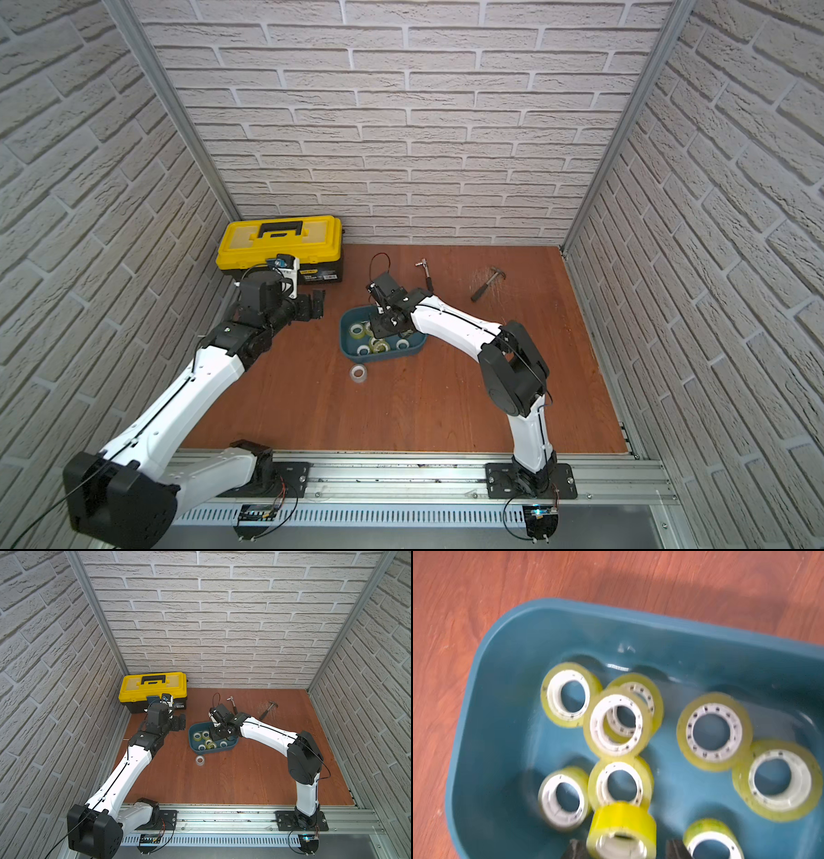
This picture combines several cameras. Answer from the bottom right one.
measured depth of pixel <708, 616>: 7 in.
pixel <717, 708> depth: 6 in.
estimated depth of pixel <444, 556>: 10 in.
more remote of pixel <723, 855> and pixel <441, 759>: Pixel <441, 759>.
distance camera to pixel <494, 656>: 6 in.
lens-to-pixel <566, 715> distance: 7 in.
